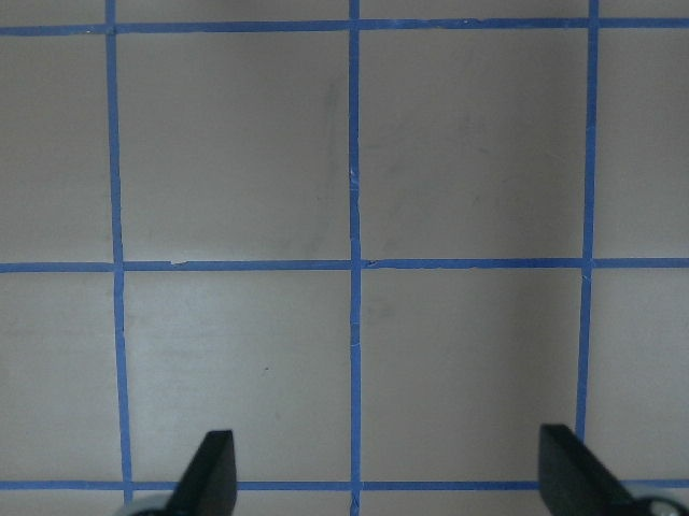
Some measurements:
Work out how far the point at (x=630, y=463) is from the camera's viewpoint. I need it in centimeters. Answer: about 53.1 centimeters
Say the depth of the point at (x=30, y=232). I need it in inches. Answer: about 20.4 inches
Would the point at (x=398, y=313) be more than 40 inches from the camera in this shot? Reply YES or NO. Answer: NO
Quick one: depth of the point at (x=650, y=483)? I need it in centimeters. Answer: about 53.3 centimeters
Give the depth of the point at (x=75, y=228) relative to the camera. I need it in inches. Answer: about 20.3 inches
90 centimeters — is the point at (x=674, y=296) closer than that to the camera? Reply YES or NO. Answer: YES
